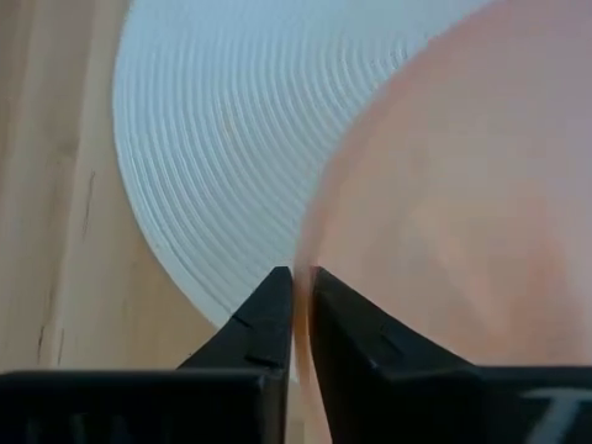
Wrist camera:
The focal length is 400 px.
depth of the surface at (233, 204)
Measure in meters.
0.210 meters
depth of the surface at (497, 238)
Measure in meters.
0.145 meters
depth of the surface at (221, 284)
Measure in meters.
0.201 meters
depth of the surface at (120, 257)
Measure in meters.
0.208 meters
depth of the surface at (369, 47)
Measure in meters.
0.227 meters
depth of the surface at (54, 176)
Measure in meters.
0.221 meters
